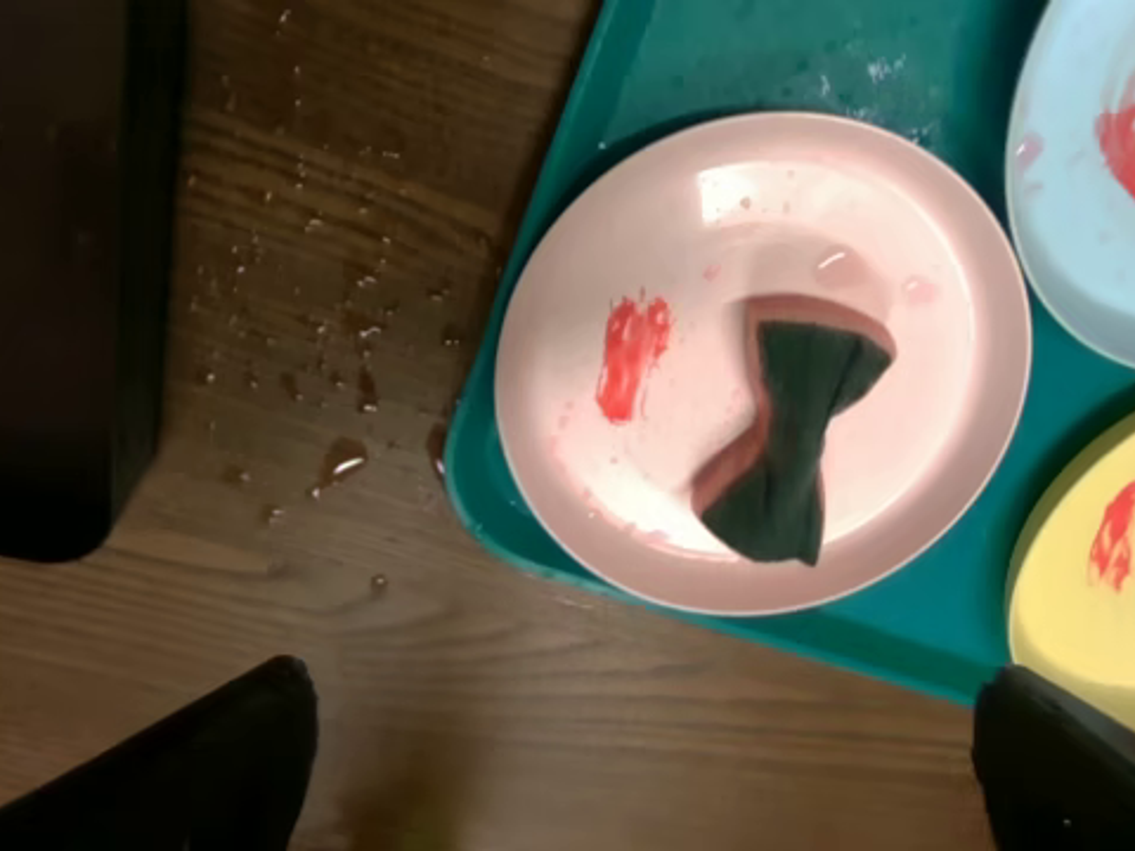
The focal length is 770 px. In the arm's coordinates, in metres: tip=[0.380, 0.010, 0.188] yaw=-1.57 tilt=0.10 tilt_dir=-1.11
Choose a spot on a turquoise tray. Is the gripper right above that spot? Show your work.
Turquoise tray: pixel (899, 62)
Spot straight below the gripper: (601, 307)
Offset right in the image: about 0.097 m
Offset up in the image: about 0.079 m
Image right, in the arm's axes = (cos(yaw), sin(yaw)) = (cos(-1.57), sin(-1.57)) = (0.001, -1.000)
Image up, in the arm's axes = (-sin(yaw), cos(yaw)) = (1.000, 0.001)
Move = offset right * image right + offset up * image up = 0.097 * (0.001, -1.000) + 0.079 * (1.000, 0.001) = (0.079, -0.097) m
Target = tip + move = (0.380, 0.010) + (0.079, -0.097) = (0.459, -0.087) m
Distance to move = sqrt(0.079^2 + (-0.097)^2) = 0.125 m
Lined up (within 0.02 m)? 0.125 >= 0.02, so no
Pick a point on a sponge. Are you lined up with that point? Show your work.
Sponge: pixel (821, 351)
Spot straight below the gripper: (601, 307)
Offset right in the image: about 0.071 m
Offset up in the image: about -0.007 m
Image right, in the arm's axes = (cos(yaw), sin(yaw)) = (cos(-1.57), sin(-1.57)) = (0.001, -1.000)
Image up, in the arm's axes = (-sin(yaw), cos(yaw)) = (1.000, 0.001)
Move = offset right * image right + offset up * image up = 0.071 * (0.001, -1.000) + (-0.007) * (1.000, 0.001) = (-0.007, -0.071) m
Target = tip + move = (0.380, 0.010) + (-0.007, -0.071) = (0.373, -0.061) m
Distance to move = sqrt((-0.007)^2 + (-0.071)^2) = 0.071 m
Lined up (within 0.02 m)? 0.071 >= 0.02, so no
